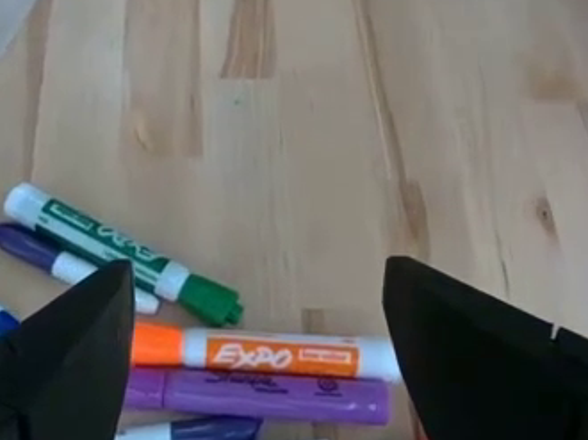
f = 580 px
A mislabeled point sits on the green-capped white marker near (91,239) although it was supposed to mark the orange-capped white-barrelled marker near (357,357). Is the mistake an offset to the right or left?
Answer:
Left.
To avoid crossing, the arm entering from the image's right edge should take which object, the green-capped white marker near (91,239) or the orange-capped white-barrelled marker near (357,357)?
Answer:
The orange-capped white-barrelled marker.
